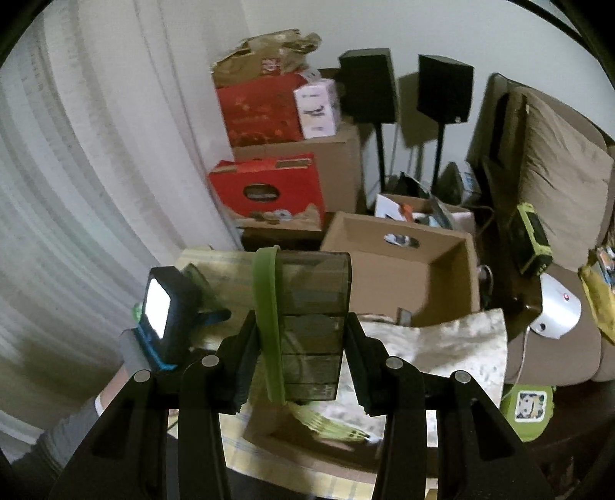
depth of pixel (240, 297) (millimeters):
426
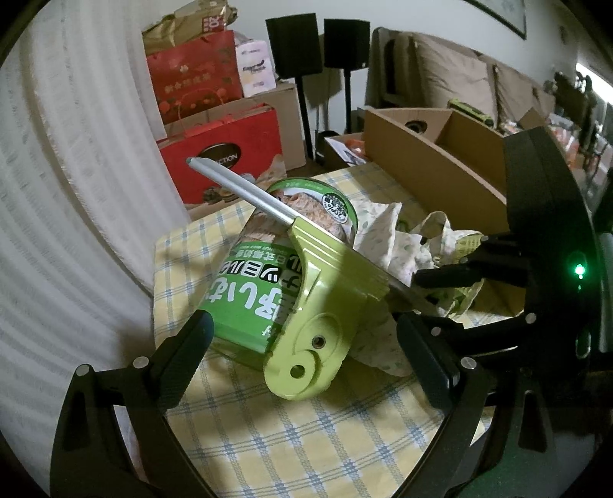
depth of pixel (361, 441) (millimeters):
134
